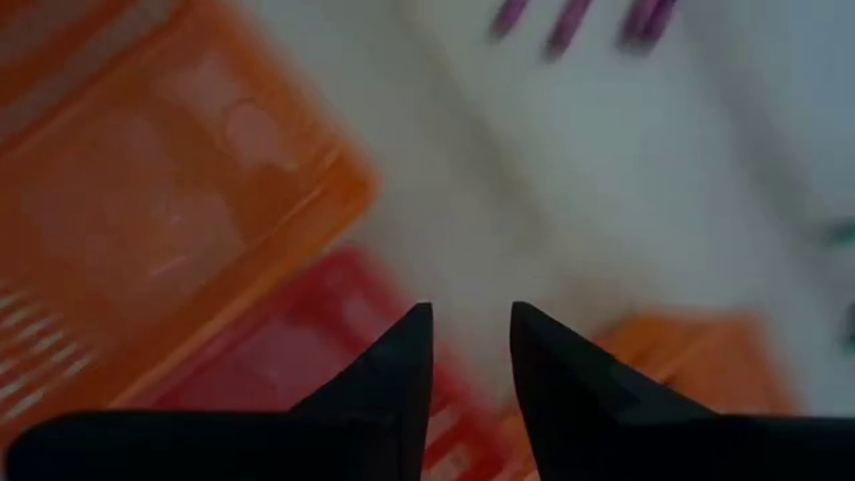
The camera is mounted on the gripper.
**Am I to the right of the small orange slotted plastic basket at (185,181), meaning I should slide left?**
yes

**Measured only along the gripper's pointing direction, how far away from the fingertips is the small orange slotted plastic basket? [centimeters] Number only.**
8.2

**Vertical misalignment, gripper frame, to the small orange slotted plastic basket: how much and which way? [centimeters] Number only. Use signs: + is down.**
-1.6

